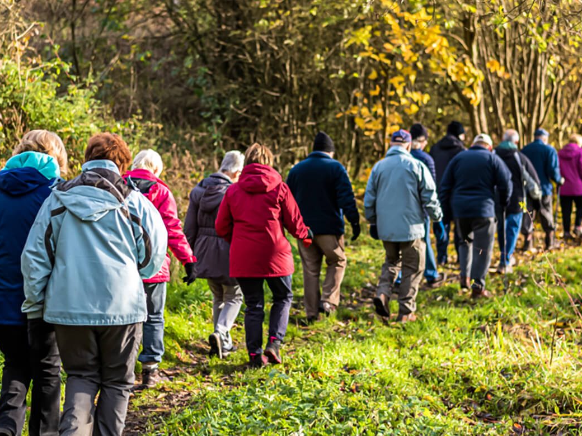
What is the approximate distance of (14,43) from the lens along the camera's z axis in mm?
9459

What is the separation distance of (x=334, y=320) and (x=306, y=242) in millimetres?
1523

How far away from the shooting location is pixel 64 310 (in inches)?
161

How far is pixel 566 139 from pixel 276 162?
292 inches

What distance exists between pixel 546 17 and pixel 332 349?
505 cm

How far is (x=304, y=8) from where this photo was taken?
13982mm

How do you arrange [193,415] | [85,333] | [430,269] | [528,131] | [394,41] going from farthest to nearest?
[528,131], [394,41], [430,269], [193,415], [85,333]

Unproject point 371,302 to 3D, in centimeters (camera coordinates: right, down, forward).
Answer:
(100, 106, 938)

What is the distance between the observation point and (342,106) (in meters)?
16.1

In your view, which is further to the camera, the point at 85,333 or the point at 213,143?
the point at 213,143

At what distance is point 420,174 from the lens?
26.8 feet

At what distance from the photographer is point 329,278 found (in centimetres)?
833

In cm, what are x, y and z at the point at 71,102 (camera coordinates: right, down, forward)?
(-332, -176, 1127)

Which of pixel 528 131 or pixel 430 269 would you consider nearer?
pixel 430 269

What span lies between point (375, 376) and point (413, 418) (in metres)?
0.84

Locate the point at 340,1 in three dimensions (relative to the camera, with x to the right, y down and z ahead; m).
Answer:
(0.84, -3.67, 12.75)

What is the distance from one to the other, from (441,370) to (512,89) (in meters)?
10.2

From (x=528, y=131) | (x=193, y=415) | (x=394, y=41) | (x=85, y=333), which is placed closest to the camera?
(x=85, y=333)

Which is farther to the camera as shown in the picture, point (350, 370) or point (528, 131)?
point (528, 131)

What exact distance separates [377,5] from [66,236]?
32.3 ft

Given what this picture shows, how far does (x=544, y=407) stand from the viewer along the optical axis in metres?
5.62

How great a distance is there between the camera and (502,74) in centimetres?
1439

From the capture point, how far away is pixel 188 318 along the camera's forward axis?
7.77m
